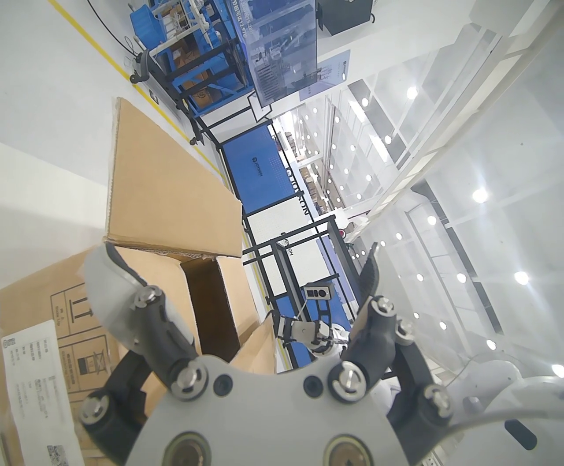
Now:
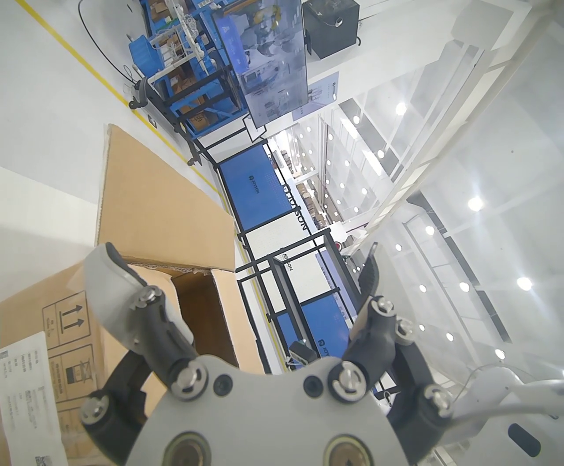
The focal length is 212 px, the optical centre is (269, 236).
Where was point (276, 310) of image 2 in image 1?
[275, 294]
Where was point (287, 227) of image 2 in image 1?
[289, 212]
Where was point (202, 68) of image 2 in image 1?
[206, 41]
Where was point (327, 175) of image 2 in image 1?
[331, 159]
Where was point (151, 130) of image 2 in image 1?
[153, 106]
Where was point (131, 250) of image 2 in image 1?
[142, 235]
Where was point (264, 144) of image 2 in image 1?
[269, 125]
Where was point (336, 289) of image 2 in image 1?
[335, 275]
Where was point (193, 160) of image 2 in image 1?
[196, 140]
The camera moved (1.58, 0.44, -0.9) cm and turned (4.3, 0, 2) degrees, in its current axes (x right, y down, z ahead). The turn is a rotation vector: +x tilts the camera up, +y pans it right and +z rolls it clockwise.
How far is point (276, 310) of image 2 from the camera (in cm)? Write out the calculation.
In image 1: (275, 294)
Lens distortion: small
With the camera's turn undone = (275, 294) rotated by (-4.3, 0, -2) degrees = (277, 311)
Parallax in x = 277 - 276 = 1 px, too small to triangulate
Depth: about 317.6 cm
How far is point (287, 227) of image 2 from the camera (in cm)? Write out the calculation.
In image 1: (289, 212)
Lens distortion: small
With the camera's turn undone = (289, 212) rotated by (-4.3, 0, -2) degrees = (288, 227)
Parallax in x = 288 - 287 = 1 px, too small to triangulate
Depth: about 329.8 cm
